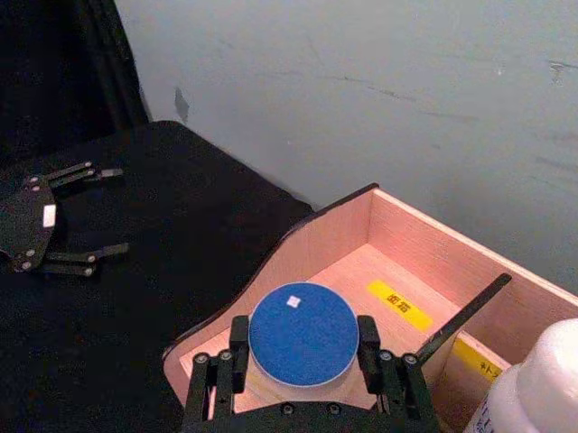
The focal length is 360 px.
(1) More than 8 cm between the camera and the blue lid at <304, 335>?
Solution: Yes
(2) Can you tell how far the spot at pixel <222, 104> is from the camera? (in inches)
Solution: Depth: 22 in.
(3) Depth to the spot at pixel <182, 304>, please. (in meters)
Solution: 0.37 m or so.
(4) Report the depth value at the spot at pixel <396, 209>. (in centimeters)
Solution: Maybe 26 cm.
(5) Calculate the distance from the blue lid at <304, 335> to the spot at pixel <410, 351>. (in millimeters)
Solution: About 104 mm apart.
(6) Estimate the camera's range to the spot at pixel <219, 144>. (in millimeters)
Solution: 649 mm, roughly.
